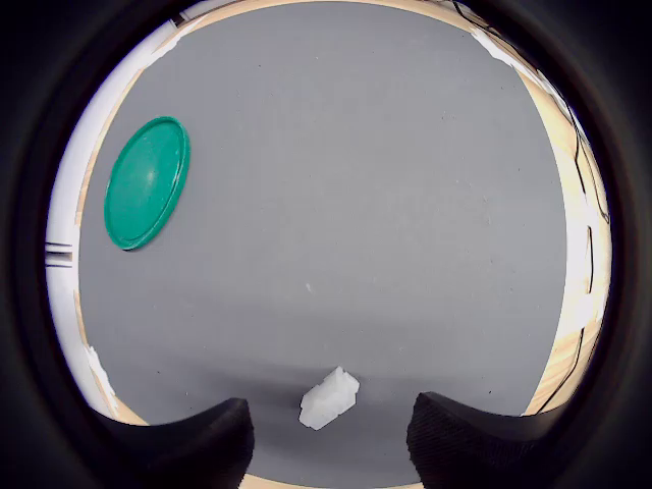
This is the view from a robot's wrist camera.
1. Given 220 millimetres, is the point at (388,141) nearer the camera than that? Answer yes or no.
Yes
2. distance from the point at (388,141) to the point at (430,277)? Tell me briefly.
About 65 millimetres, straight-line.
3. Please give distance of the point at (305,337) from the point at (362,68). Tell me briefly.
That's roughly 143 millimetres.
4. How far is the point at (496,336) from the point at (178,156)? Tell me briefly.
Somewhere around 192 millimetres.
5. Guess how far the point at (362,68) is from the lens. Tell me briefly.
I'd say 125 millimetres.
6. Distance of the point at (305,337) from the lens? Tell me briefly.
Somewhere near 121 millimetres.
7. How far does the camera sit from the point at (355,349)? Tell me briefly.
119 millimetres or so.
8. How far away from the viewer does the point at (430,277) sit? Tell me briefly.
Maybe 118 millimetres.
